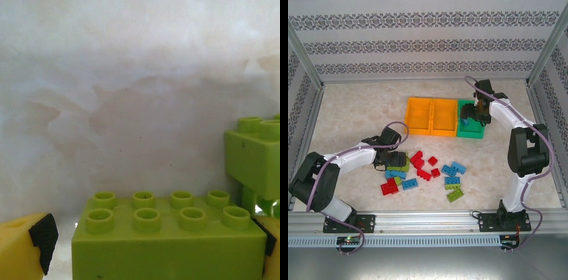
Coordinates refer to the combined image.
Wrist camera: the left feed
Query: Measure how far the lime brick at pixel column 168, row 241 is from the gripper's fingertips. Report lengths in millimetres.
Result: 24
